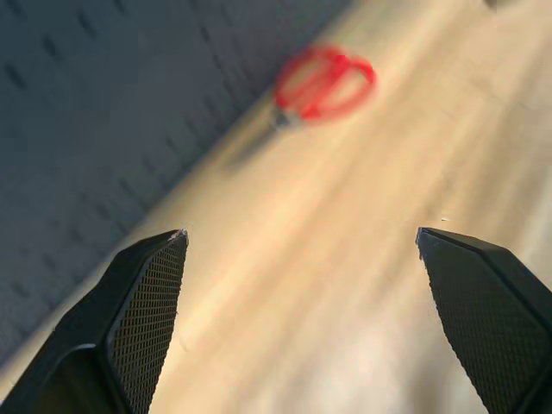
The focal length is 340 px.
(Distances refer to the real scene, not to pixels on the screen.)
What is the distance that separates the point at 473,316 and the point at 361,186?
162mm

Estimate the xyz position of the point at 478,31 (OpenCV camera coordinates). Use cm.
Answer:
(17.4, -15.1, 29.1)

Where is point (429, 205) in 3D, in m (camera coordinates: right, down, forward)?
(0.096, 0.000, 0.215)

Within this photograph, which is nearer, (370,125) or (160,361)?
(160,361)

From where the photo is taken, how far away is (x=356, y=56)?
12.18 inches

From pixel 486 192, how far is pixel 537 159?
41 millimetres

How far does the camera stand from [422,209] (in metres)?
0.215

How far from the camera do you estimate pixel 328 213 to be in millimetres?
227

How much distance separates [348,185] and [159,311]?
0.181 meters

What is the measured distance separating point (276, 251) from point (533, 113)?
0.664 ft

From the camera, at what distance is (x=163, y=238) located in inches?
3.44

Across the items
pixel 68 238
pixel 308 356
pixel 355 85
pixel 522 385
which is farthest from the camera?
pixel 355 85

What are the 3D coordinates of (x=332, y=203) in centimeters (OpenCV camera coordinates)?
(3.8, -0.2, 23.1)

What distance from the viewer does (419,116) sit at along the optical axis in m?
0.256

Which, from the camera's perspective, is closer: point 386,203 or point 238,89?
point 386,203

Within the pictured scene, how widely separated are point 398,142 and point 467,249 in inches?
7.13

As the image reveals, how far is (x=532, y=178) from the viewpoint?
0.209 meters

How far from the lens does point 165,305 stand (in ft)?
0.258

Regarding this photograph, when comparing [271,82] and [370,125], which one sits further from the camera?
[271,82]

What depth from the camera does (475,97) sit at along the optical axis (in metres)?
0.255

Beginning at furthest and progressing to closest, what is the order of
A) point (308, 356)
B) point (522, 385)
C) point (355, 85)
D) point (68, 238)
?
point (355, 85) → point (68, 238) → point (308, 356) → point (522, 385)

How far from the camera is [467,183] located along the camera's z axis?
0.217m
